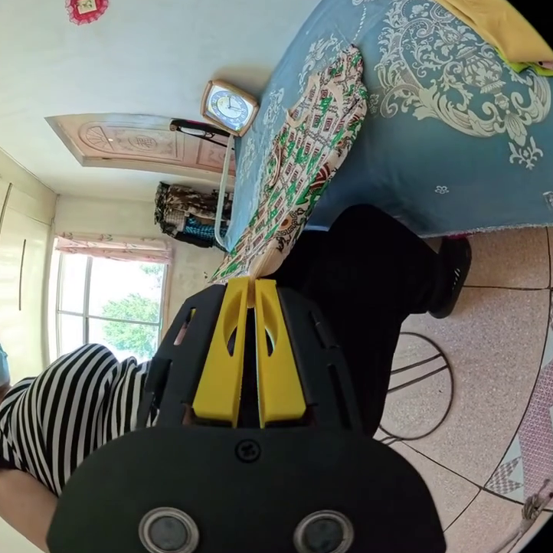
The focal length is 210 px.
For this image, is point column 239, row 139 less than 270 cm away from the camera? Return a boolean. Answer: True
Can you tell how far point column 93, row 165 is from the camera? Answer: It's 195 cm away.
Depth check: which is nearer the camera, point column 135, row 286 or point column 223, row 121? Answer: Closer: point column 223, row 121
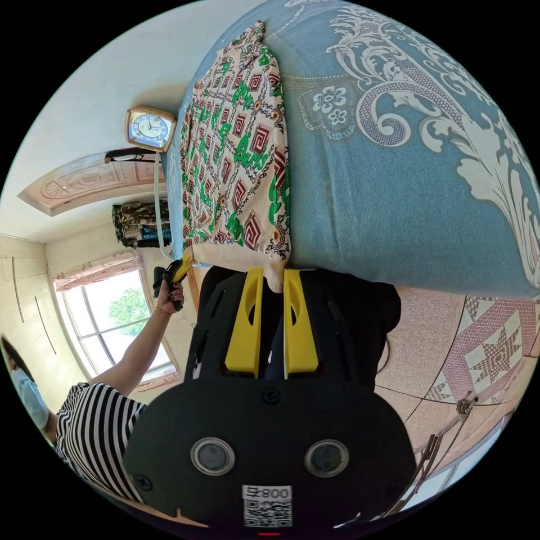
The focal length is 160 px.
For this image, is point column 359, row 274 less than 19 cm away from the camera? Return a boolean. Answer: True
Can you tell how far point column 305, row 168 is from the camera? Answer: It's 14 cm away.
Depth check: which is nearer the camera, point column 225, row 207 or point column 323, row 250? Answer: Closer: point column 323, row 250
